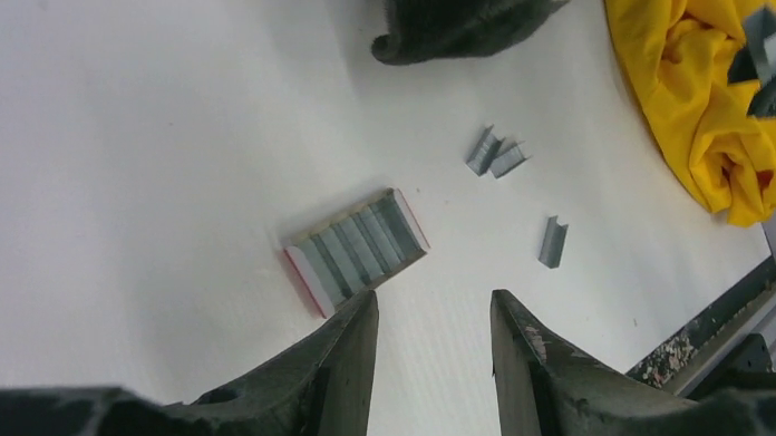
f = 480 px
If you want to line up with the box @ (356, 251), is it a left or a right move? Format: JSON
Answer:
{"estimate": "left"}
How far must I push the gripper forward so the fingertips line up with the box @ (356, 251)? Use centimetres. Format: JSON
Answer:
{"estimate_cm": 7.5}
